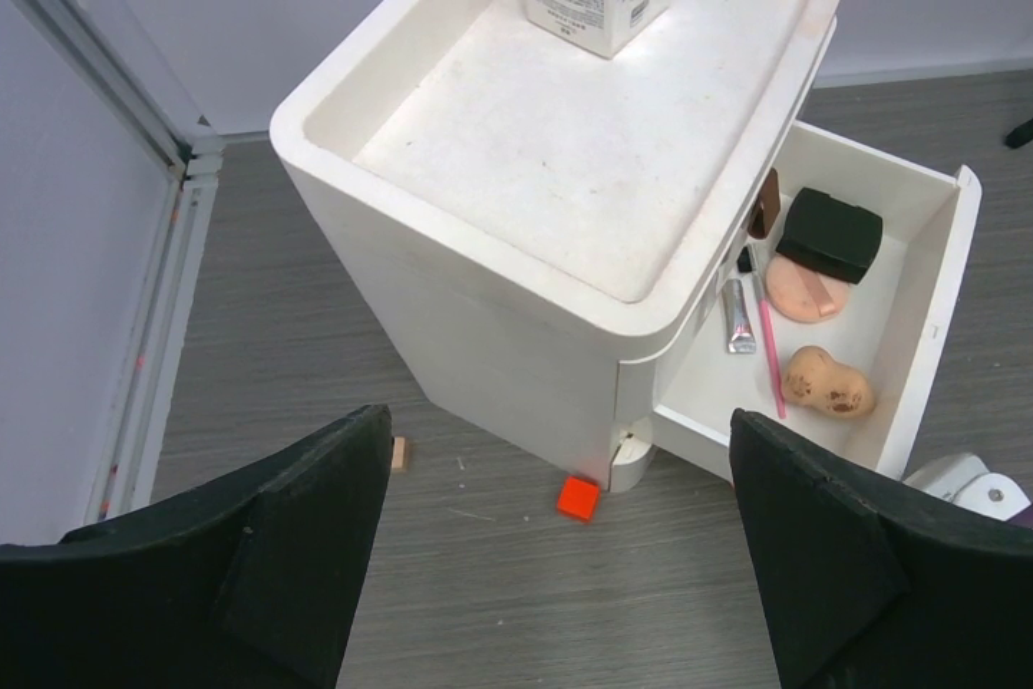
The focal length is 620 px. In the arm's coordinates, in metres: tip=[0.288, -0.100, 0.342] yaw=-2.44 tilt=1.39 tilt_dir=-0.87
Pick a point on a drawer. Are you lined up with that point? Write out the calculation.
Drawer: at (884, 336)
Going straight down, the gripper lands at: (573, 604)
Error right in the picture ≈ 0.215 m
Error up in the picture ≈ 0.156 m
Picture right, in the arm's axes = (cos(yaw), sin(yaw)) = (cos(-2.44), sin(-2.44)) = (-0.764, -0.645)
Picture up, in the arm's axes = (-sin(yaw), cos(yaw)) = (0.645, -0.764)
Move = error right · picture right + error up · picture up = 0.215 · (-0.764, -0.645) + 0.156 · (0.645, -0.764) = (-0.064, -0.258) m
Target = tip + move = (0.288, -0.100) + (-0.064, -0.258) = (0.224, -0.358) m
Distance to move = √((-0.064)² + (-0.258)²) = 0.266 m
Lined up (within 0.02 m)? 0.266 ≥ 0.02, so no
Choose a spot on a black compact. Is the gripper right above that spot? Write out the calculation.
Black compact: at (834, 230)
Going straight down, the gripper lands at: (573, 604)
Error right in the picture ≈ 0.185 m
Error up in the picture ≈ 0.227 m
Picture right, in the arm's axes = (cos(yaw), sin(yaw)) = (cos(-2.44), sin(-2.44)) = (-0.764, -0.645)
Picture up, in the arm's axes = (-sin(yaw), cos(yaw)) = (0.645, -0.764)
Move = error right · picture right + error up · picture up = 0.185 · (-0.764, -0.645) + 0.227 · (0.645, -0.764) = (0.005, -0.293) m
Target = tip + move = (0.288, -0.100) + (0.005, -0.293) = (0.293, -0.393) m
Distance to move = √(0.005² + (-0.293)²) = 0.293 m
Lined up (within 0.02 m)? 0.293 ≥ 0.02, so no
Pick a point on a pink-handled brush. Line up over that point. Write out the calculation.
Pink-handled brush: at (778, 395)
Going straight down, the gripper lands at: (573, 604)
Error right in the picture ≈ 0.137 m
Error up in the picture ≈ 0.115 m
Picture right, in the arm's axes = (cos(yaw), sin(yaw)) = (cos(-2.44), sin(-2.44)) = (-0.764, -0.645)
Picture up, in the arm's axes = (-sin(yaw), cos(yaw)) = (0.645, -0.764)
Move = error right · picture right + error up · picture up = 0.137 · (-0.764, -0.645) + 0.115 · (0.645, -0.764) = (-0.030, -0.176) m
Target = tip + move = (0.288, -0.100) + (-0.030, -0.176) = (0.258, -0.276) m
Distance to move = √((-0.030)² + (-0.176)²) = 0.179 m
Already lined up (within 0.02 m)? 0.179 ≥ 0.02, so no
